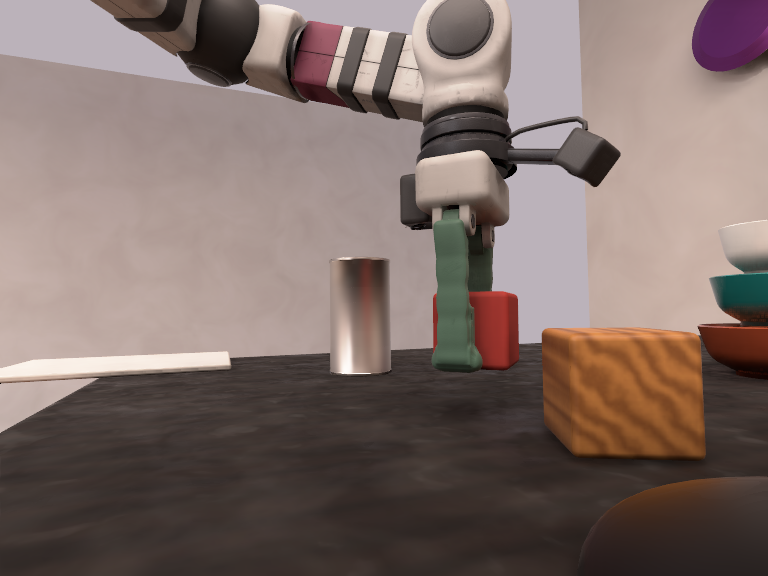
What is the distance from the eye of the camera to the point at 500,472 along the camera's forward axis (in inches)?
7.64

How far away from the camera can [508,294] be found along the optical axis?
27.8cm

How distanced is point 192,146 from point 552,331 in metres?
3.905

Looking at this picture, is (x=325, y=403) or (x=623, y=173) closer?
(x=325, y=403)

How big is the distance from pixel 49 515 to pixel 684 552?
198 mm

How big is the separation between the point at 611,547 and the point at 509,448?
0.123 m

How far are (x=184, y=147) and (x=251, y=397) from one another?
373.8cm

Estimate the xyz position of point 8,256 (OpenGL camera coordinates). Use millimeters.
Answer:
(-2670, 224, -3122)

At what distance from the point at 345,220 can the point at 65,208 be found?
2145mm

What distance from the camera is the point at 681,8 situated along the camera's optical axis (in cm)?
171.6

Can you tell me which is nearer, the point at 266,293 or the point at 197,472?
the point at 197,472

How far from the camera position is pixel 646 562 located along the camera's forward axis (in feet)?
0.316

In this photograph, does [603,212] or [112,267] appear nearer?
[603,212]

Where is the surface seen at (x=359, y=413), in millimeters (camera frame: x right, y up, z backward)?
(-17, -88, -307)

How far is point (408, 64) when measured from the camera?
366 mm

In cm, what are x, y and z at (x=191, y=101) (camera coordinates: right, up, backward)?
(-157.6, 152.7, -359.6)

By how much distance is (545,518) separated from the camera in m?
0.151

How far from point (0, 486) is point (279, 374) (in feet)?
1.035

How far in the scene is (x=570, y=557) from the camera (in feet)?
0.419

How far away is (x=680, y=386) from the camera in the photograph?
0.670 feet

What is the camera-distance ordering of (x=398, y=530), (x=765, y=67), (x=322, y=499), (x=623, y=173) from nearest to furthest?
(x=398, y=530), (x=322, y=499), (x=765, y=67), (x=623, y=173)

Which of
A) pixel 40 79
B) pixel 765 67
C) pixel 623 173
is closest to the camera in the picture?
pixel 765 67

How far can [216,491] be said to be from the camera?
0.583ft
